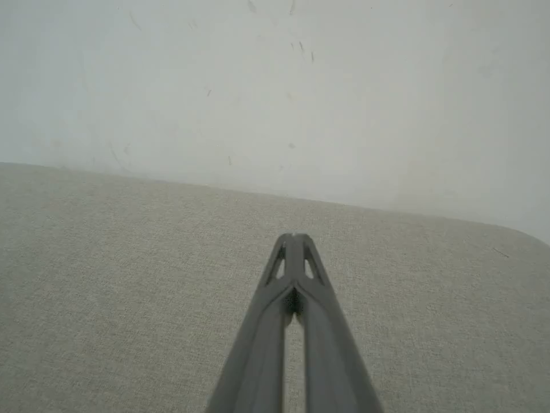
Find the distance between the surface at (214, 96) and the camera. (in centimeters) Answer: 51.9
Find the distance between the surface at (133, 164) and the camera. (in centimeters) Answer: 64.8
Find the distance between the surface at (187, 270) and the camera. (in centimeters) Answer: 29.6
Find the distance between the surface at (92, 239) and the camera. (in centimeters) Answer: 33.5
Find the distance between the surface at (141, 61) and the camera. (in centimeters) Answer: 51.3
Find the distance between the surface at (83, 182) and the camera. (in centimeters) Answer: 47.8
